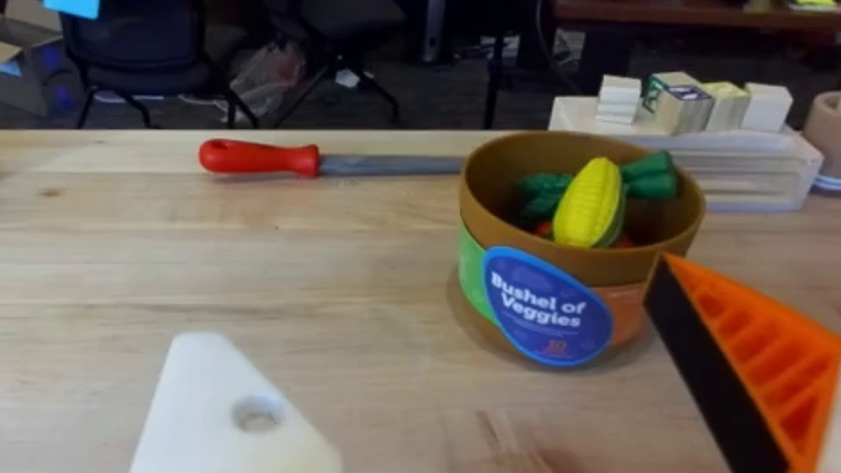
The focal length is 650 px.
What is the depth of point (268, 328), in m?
0.428
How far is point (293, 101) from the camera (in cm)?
276.8
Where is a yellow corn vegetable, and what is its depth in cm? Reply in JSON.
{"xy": [590, 198], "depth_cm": 36.4}
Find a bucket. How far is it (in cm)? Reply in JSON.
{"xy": [559, 301], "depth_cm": 35.6}
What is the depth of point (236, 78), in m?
2.724
